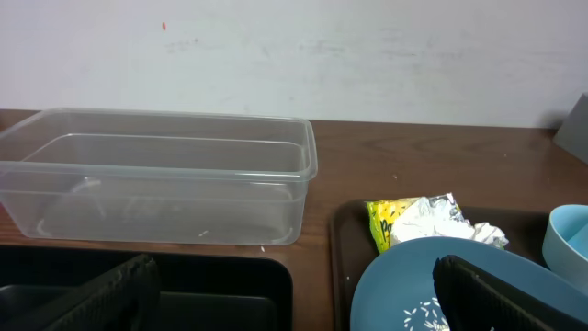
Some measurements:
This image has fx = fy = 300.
Operator: to get to the large blue bowl at pixel (403, 275), which way does the gripper go and how far on each axis
Report lengths in centimeters. Round it. Spell it out.
Robot: right by ten centimetres; down by thirteen centimetres; forward by twelve centimetres
